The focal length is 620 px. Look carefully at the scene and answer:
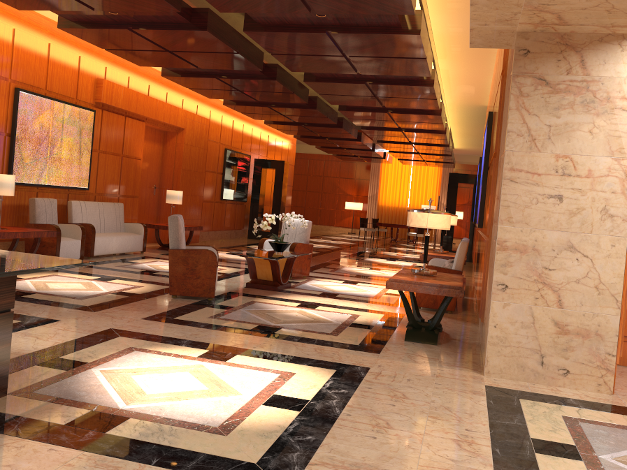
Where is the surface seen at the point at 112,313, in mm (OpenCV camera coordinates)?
(-1970, 764, 6081)

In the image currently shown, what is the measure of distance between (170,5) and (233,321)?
3515 mm

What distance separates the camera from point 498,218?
5.00 metres

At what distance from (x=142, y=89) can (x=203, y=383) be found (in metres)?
9.87

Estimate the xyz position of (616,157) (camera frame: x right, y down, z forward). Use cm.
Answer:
(229, -59, 468)

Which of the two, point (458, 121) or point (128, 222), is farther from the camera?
point (458, 121)

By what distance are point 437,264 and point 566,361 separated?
4811mm

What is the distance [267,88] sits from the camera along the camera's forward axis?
11.2 meters

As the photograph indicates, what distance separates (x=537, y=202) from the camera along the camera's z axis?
4828mm

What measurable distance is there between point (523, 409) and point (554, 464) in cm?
91

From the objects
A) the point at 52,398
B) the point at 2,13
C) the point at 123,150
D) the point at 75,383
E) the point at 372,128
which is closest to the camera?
the point at 52,398

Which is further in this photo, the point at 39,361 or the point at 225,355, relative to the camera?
the point at 225,355

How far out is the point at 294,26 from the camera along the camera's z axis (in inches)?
290

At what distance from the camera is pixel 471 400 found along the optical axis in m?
4.27

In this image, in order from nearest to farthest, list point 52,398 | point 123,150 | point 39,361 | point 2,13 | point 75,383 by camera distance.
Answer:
1. point 52,398
2. point 75,383
3. point 39,361
4. point 2,13
5. point 123,150

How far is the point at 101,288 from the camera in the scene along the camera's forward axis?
7459 mm

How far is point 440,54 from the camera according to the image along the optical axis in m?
11.2

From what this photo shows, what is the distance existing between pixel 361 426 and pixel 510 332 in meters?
1.88

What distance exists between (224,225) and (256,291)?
379 inches

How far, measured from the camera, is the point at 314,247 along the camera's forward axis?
17934mm

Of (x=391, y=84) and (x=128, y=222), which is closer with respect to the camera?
(x=391, y=84)

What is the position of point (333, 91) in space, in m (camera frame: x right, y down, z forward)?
(0.36, -2.57, 11.01)

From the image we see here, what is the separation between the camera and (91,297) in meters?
6.81
